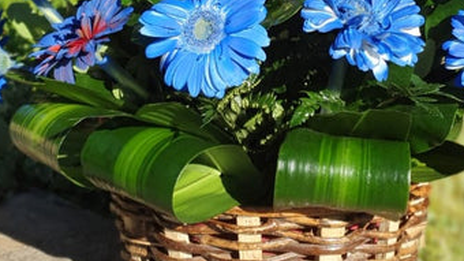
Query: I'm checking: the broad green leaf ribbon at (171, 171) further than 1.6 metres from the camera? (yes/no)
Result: No.
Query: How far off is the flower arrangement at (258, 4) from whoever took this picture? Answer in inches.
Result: 34.9 inches.
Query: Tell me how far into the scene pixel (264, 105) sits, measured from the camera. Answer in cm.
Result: 95.1 centimetres.
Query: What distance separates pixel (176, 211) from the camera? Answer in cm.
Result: 89.5 centimetres.
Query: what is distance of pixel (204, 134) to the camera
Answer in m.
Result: 0.947 metres.
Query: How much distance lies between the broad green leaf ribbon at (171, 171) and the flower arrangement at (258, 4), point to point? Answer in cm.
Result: 13.6 centimetres.
